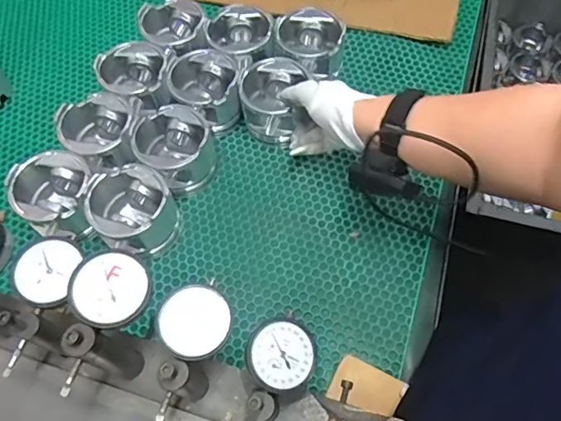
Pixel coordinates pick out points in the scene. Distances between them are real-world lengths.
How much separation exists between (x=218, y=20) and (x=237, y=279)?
0.395 m

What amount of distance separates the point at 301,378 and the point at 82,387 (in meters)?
0.183

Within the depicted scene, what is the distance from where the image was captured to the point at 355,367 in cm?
50.9

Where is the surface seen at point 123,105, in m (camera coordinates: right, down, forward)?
(-0.205, -0.136, 0.630)

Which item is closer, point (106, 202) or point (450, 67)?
point (106, 202)

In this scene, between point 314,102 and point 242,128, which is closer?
point 314,102

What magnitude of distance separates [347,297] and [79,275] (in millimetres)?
323

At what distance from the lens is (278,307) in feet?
1.851

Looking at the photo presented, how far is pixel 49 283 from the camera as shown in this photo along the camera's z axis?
1.220 feet

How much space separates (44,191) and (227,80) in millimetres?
283

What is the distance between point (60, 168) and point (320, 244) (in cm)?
33.3

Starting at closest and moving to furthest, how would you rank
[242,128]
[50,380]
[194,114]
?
[50,380] < [194,114] < [242,128]

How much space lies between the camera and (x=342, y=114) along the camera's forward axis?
52.4 cm

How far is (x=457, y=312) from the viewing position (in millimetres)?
536

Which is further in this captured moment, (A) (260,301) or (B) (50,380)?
(A) (260,301)

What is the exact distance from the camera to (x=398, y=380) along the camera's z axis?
1.650 feet

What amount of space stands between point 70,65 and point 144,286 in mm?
571

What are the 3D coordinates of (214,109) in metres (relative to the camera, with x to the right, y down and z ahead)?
(-0.089, -0.136, 0.654)

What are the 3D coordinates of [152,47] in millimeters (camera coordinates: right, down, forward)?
(-179, -229, 682)

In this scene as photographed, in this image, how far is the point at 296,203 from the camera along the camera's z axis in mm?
636

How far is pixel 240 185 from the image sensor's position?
65.3 centimetres

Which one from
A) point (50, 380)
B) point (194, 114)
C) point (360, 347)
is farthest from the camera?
point (194, 114)

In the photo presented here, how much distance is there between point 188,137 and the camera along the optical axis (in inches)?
25.12
